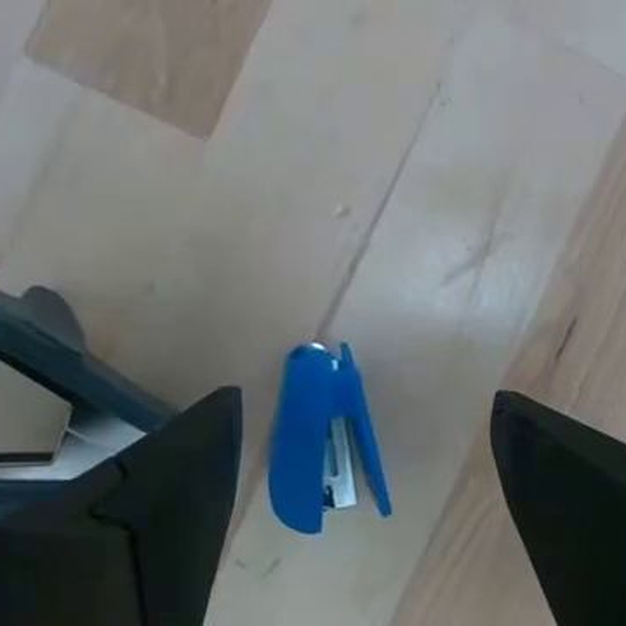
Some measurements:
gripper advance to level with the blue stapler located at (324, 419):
0.8 cm
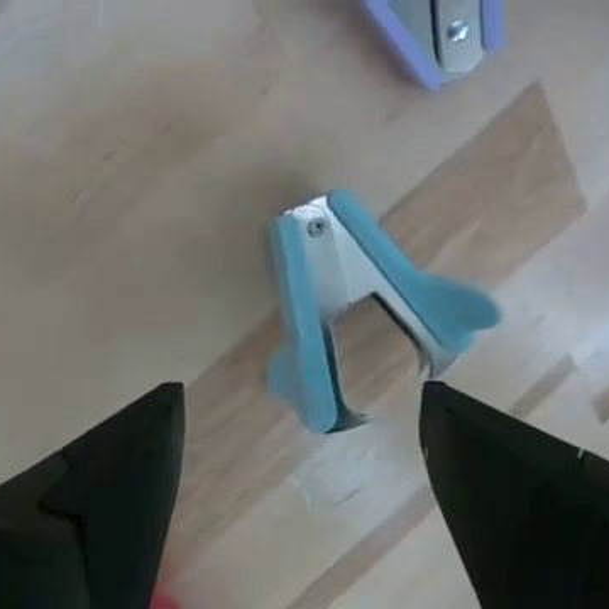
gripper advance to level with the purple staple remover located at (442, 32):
3.9 cm
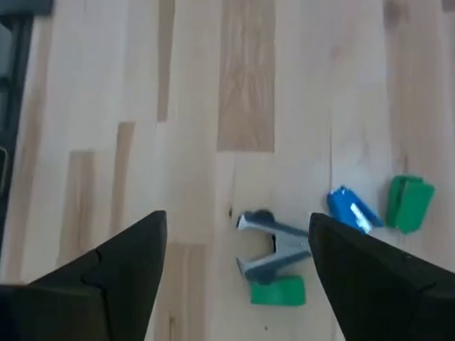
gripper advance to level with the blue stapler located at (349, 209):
9.6 cm
